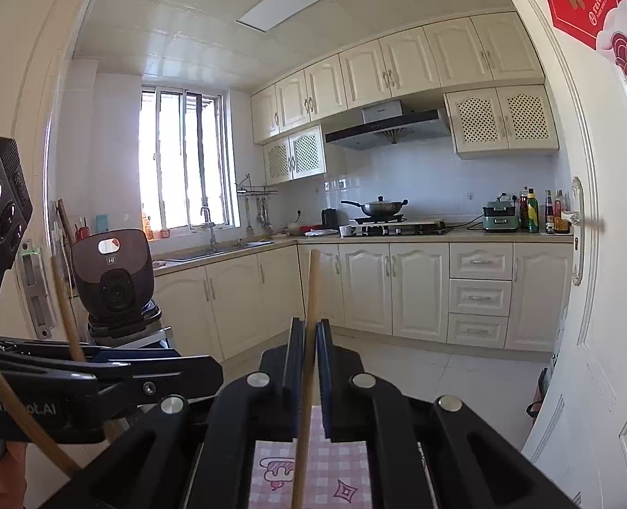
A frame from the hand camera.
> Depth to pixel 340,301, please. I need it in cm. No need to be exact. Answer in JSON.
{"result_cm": 210}
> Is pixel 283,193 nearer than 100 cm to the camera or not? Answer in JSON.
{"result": false}
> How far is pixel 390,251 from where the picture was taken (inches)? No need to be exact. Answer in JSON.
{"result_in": 70}
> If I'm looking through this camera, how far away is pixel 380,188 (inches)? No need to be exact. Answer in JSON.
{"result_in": 89}
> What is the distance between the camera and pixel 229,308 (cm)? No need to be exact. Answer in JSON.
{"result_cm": 174}
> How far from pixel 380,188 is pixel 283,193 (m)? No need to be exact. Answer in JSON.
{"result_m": 1.08}
